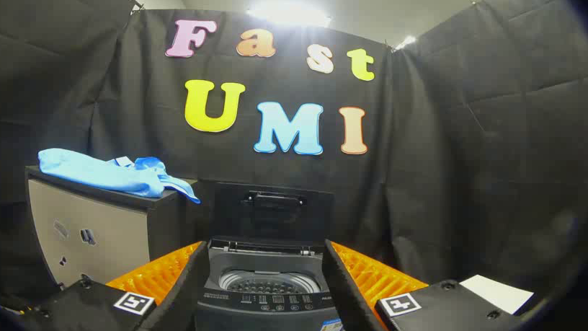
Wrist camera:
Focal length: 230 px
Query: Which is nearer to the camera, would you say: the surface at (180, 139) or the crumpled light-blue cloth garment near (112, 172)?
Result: the crumpled light-blue cloth garment near (112, 172)
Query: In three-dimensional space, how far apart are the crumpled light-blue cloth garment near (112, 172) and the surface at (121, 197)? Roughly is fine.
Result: roughly 90 mm
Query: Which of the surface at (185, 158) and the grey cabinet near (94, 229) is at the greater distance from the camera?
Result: the surface at (185, 158)
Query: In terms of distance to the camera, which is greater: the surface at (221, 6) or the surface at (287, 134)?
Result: the surface at (221, 6)
